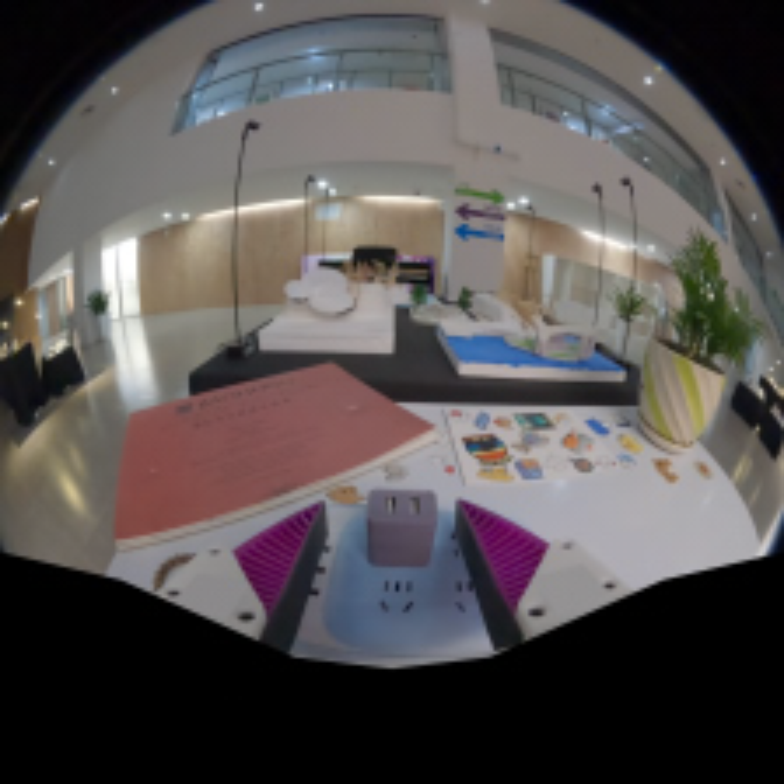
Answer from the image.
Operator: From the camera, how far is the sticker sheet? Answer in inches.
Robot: The sticker sheet appears at a camera distance of 14.1 inches.
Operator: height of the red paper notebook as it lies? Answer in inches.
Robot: The red paper notebook stands 0.9 inches high.
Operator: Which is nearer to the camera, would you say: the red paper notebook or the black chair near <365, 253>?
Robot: Of the red paper notebook and the black chair near <365, 253>, the lower depth value goes to the red paper notebook.
